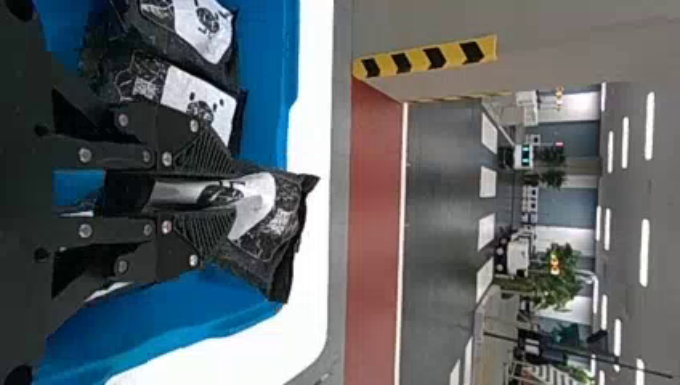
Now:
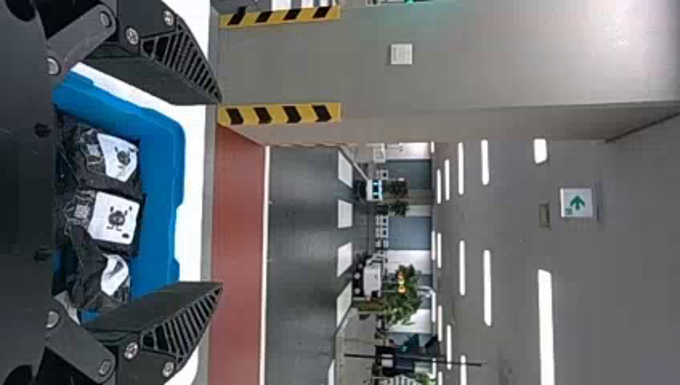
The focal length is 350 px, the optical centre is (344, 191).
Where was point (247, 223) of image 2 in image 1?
[383, 185]
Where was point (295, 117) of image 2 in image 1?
[439, 61]
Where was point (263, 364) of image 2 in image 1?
[398, 331]
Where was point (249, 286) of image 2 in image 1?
[384, 250]
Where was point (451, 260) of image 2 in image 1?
[626, 242]
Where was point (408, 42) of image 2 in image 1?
out of view
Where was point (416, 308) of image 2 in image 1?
[573, 294]
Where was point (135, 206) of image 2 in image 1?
[229, 101]
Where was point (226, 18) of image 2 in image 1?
out of view
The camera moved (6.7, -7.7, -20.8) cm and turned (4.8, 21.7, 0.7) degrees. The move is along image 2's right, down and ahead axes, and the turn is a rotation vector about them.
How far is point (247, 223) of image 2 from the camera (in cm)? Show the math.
In image 1: (383, 185)
Lens distortion: small
Corrected for the turn = (383, 185) rotated by (-4.8, -21.7, -0.7) degrees = (248, 215)
Disparity in y = 215 − 223 = -8 px, too small to triangulate
Depth ≈ 273.8 cm
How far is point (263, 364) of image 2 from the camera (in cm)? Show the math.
In image 1: (398, 331)
Lens distortion: small
Corrected for the turn = (398, 331) rotated by (-4.8, -21.7, -0.7) degrees = (265, 369)
Disparity in y = 369 − 364 = 5 px, too small to triangulate
Depth ≈ 295.3 cm
